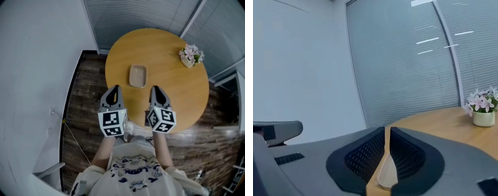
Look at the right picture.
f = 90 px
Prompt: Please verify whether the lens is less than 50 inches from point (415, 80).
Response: yep

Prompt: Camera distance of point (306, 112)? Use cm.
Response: 81.0

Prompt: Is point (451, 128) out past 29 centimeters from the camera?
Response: yep

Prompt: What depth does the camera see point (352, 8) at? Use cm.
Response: 91.2

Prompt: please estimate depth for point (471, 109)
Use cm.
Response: 31.2

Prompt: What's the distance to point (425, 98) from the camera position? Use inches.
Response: 31.8

